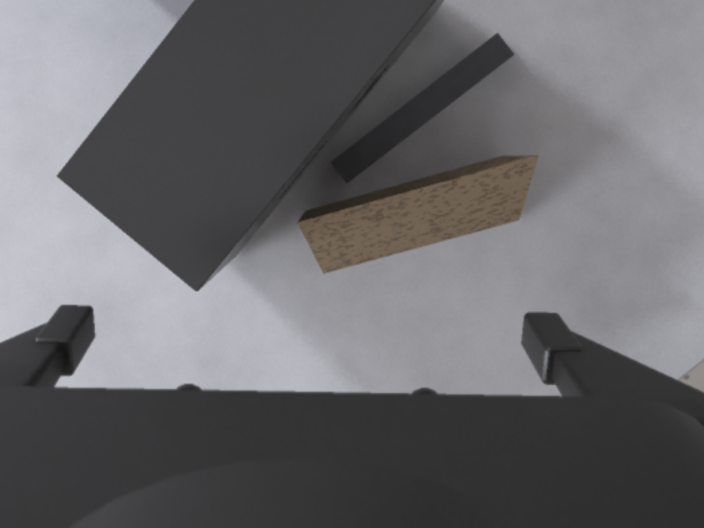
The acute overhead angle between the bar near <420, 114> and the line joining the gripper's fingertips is 39 degrees.
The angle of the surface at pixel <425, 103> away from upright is 90 degrees.
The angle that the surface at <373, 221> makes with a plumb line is 25 degrees.
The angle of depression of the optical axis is 82 degrees.
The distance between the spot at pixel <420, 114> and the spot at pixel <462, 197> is 5 cm.
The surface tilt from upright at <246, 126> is 90 degrees.
